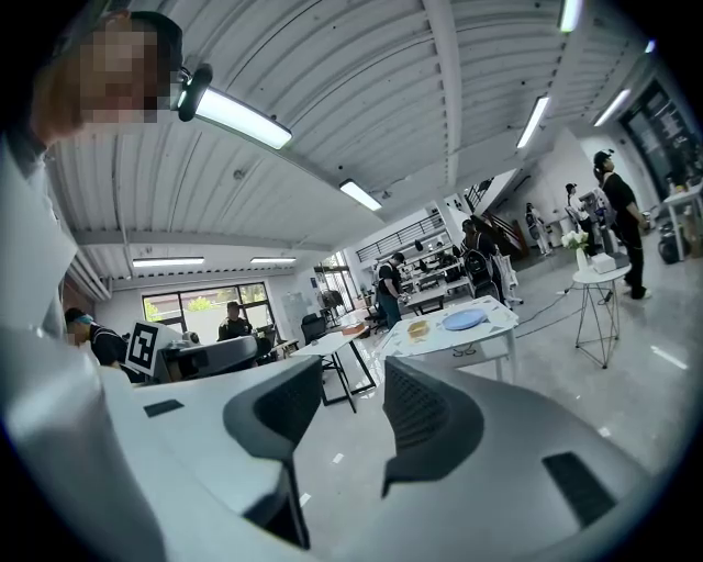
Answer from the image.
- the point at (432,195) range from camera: 3576 mm
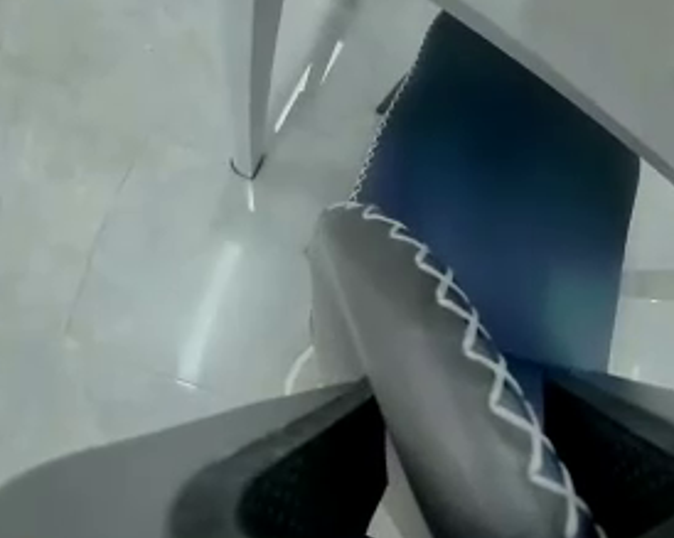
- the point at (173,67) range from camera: 680 mm
